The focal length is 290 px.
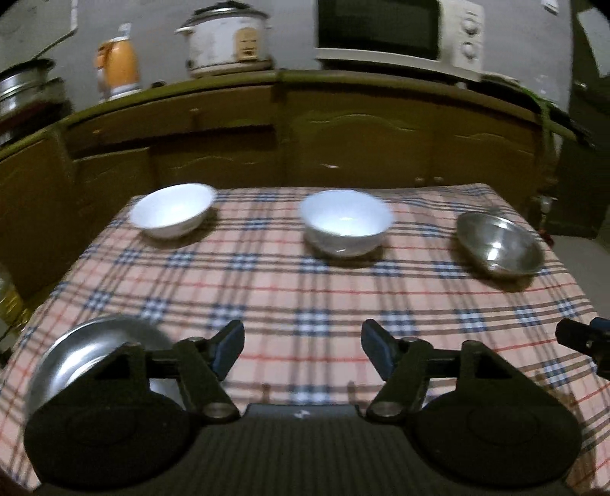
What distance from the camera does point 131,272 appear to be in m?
0.359

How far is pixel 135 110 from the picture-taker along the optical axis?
0.570 meters

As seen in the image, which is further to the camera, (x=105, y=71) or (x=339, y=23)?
(x=105, y=71)

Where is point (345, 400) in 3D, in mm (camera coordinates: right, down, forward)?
(36, 124, 228)

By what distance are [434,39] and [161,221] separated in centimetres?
74.2

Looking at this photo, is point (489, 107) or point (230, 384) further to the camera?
point (489, 107)

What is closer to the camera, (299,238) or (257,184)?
(299,238)

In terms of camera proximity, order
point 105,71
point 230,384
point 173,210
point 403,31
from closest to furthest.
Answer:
1. point 230,384
2. point 173,210
3. point 403,31
4. point 105,71

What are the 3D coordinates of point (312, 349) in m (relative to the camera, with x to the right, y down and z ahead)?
(0.008, 0.089, 0.274)

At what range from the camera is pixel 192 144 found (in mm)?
649

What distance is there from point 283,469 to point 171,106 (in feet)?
2.428

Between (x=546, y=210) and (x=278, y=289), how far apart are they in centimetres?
80.3

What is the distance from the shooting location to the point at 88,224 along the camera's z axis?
0.814m

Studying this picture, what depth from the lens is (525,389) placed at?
54 mm

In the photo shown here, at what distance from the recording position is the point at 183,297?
12.92 inches

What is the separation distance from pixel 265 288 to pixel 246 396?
140 millimetres

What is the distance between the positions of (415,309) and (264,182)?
52.4cm

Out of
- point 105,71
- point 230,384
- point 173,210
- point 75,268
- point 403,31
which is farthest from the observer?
point 105,71

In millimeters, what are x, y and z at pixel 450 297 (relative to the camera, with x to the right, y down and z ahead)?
(186, 48, 326)

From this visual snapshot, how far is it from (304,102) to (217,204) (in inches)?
12.12

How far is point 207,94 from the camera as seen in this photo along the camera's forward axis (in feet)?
1.801

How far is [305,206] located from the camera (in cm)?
37.8

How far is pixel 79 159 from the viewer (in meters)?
0.666
